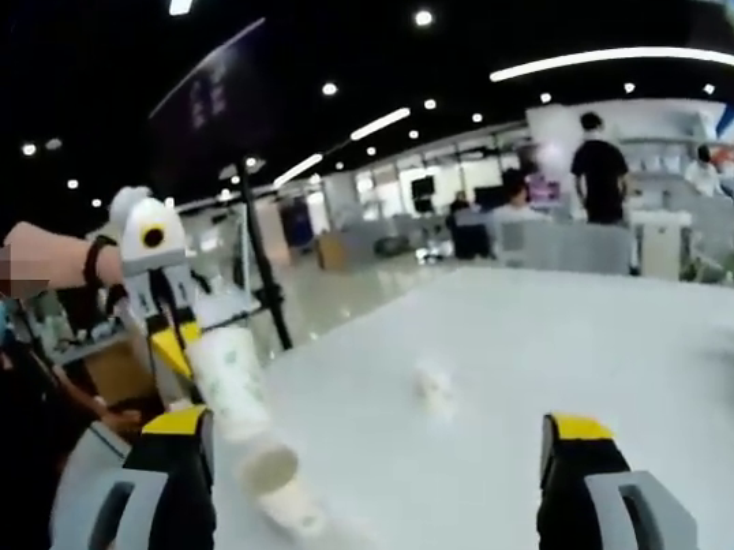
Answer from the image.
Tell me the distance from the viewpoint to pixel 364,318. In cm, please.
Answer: Approximately 87.1 centimeters
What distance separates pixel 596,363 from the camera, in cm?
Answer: Approximately 38.1 centimeters
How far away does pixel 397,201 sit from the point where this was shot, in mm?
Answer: Approximately 5571 millimeters
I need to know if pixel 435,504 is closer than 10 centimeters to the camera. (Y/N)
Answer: N
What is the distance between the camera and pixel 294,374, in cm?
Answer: Approximately 61.1 centimeters
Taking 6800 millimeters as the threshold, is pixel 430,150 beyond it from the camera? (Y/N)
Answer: N
